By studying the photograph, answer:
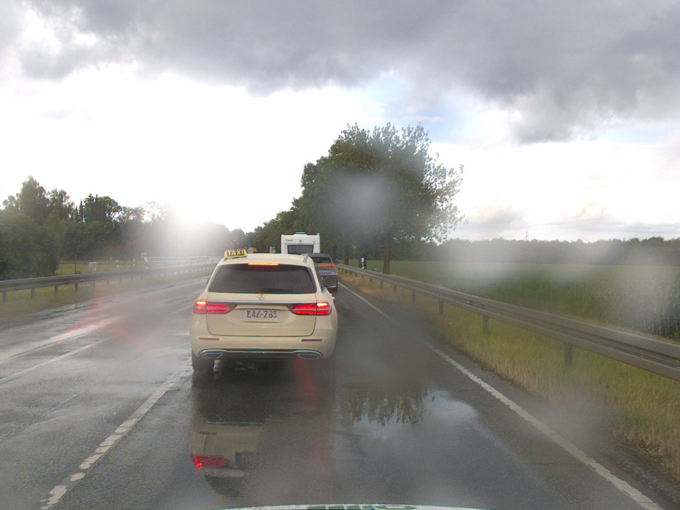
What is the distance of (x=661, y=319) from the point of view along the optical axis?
23068mm

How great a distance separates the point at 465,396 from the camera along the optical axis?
7491mm

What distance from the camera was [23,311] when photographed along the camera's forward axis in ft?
57.9

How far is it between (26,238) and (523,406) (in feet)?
155

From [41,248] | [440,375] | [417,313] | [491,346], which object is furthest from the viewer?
[41,248]

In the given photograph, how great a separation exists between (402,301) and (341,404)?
12.8m

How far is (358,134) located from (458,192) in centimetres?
907

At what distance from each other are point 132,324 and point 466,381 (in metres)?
8.69

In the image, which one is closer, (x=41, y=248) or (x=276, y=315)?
(x=276, y=315)

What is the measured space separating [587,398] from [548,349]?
12.8ft

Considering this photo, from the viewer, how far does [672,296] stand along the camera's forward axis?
67.0 ft

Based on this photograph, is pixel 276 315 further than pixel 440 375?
No

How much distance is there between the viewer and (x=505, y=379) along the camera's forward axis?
8.37 metres

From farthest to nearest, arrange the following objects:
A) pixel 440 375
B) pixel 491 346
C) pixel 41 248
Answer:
1. pixel 41 248
2. pixel 491 346
3. pixel 440 375

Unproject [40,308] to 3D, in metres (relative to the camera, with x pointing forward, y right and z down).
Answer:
(18.72, -8.25, 1.40)

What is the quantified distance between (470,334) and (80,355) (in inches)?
258

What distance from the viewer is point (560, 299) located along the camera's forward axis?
91.3 feet

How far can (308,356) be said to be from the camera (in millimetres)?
7708

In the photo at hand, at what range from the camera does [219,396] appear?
25.2 feet

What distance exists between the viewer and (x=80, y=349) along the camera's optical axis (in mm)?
10668

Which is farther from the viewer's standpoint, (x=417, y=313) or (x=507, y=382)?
(x=417, y=313)

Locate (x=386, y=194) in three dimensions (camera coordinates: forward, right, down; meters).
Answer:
(47.50, 3.26, -4.01)

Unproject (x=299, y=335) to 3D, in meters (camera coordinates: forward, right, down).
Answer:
(7.81, -0.46, 0.88)
